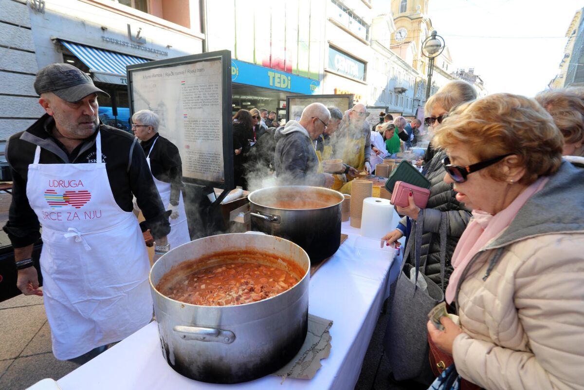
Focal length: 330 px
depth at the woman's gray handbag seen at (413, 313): 1.309 metres
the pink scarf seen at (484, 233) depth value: 0.876 metres
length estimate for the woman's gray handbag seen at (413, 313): 0.706 metres
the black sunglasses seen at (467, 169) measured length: 0.183 metres
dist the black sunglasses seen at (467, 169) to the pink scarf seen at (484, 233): 0.179 metres
